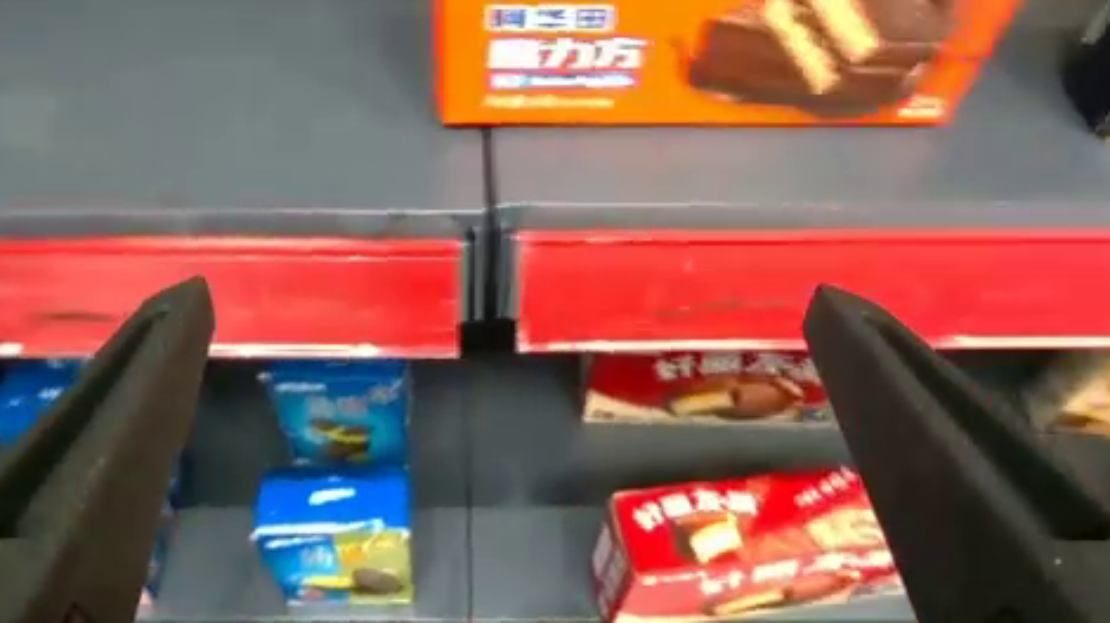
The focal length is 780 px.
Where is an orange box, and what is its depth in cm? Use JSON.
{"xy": [745, 12], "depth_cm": 24.0}
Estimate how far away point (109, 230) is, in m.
0.249
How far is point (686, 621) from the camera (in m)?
0.559
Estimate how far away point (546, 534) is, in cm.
61.0
